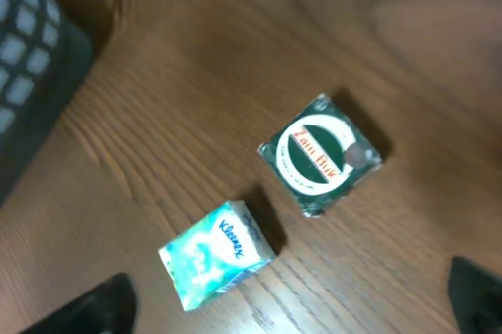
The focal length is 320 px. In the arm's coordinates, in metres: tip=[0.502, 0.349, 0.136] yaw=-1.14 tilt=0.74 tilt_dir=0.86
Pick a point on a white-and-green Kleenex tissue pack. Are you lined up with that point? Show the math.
White-and-green Kleenex tissue pack: pixel (218, 253)
Going straight down, the gripper lands at: (353, 270)
Error right in the picture: about -0.088 m
Error up in the picture: about 0.011 m
Picture right, in the arm's axes = (cos(yaw), sin(yaw)) = (cos(-1.14), sin(-1.14)) = (0.418, -0.909)
Picture up, in the arm's axes = (-sin(yaw), cos(yaw)) = (0.909, 0.418)
Move = error right * picture right + error up * picture up = -0.088 * (0.418, -0.909) + 0.011 * (0.909, 0.418) = (-0.027, 0.085) m
Target = tip + move = (0.502, 0.349) + (-0.027, 0.085) = (0.475, 0.434) m
Length of the move = sqrt((-0.027)^2 + 0.085^2) = 0.089 m
Lined up (within 0.02 m)? 0.089 >= 0.02, so no
